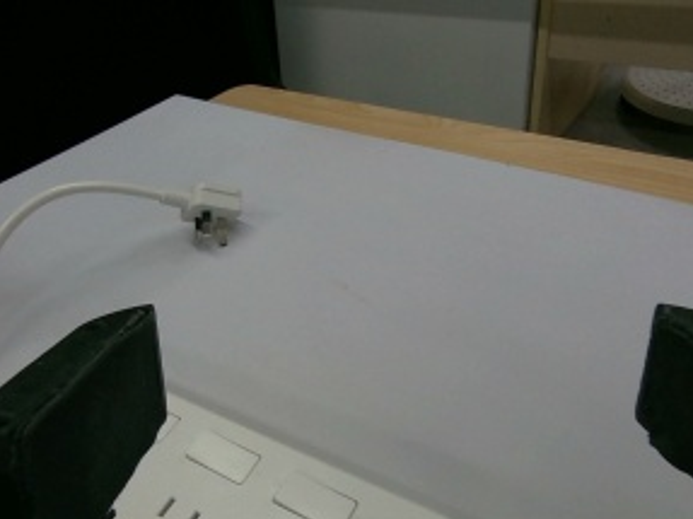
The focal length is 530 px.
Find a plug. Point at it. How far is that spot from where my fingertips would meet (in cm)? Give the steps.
Where the fingertips would meet: at (395, 319), depth ≈ 11.2 cm
Plug: at (213, 208), depth ≈ 35.3 cm
Ahead = object depth - fingertip depth = 35.3 - 11.2 = 24.1 cm
Right of the fingertips ≈ -10.3 cm
Down from the fingertips ≈ -6.1 cm
Distance = √(ahead² + right² + down²) = √(24.1² + (-10.3)² + (-6.1)²) = 26.9 cm
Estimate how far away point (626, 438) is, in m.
0.221
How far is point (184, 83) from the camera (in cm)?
134.5
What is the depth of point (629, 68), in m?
1.737
